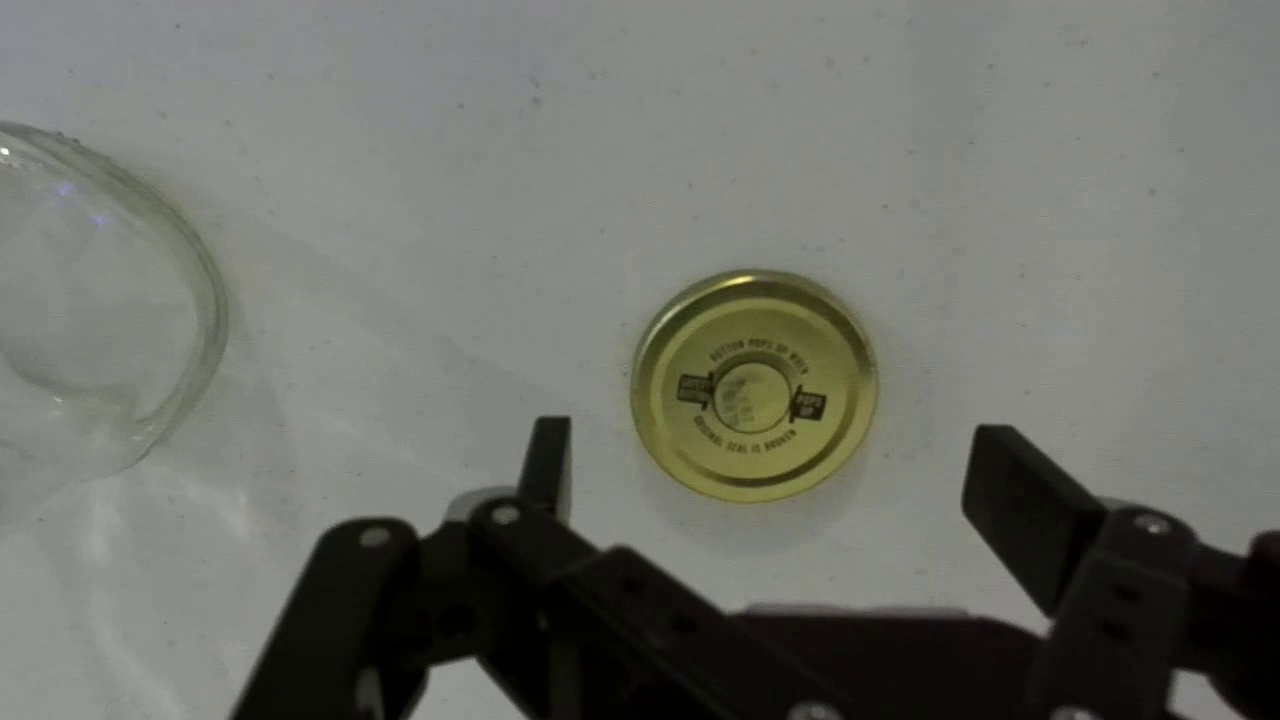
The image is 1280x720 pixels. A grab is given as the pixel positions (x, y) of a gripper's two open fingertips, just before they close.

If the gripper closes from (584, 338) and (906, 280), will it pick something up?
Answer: No

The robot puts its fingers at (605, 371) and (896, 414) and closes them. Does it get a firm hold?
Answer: Yes

